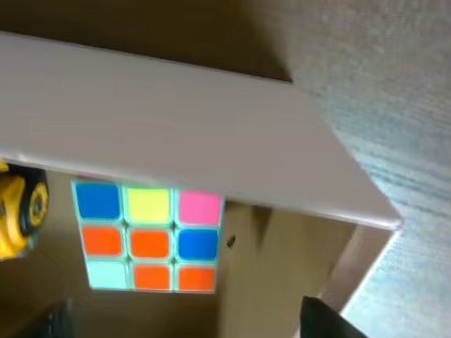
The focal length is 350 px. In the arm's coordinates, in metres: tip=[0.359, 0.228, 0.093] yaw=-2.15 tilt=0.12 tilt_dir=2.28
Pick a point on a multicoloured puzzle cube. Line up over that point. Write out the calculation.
Multicoloured puzzle cube: at (151, 228)
Going straight down, the gripper lands at: (181, 223)
Offset right in the image ~ -0.011 m
Offset up in the image ~ -0.003 m
Image right, in the arm's axes = (cos(yaw), sin(yaw)) = (cos(-2.15), sin(-2.15)) = (-0.547, -0.837)
Image up, in the arm's axes = (-sin(yaw), cos(yaw)) = (0.837, -0.547)
Move = offset right * image right + offset up * image up = -0.011 * (-0.547, -0.837) + (-0.003) * (0.837, -0.547) = (0.004, 0.011) m
Target = tip + move = (0.359, 0.228) + (0.004, 0.011) = (0.363, 0.239) m
Length of the move = sqrt(0.004**2 + 0.011**2) = 0.012 m
Already lined up (within 0.02 m)? 0.012 < 0.02, so yes
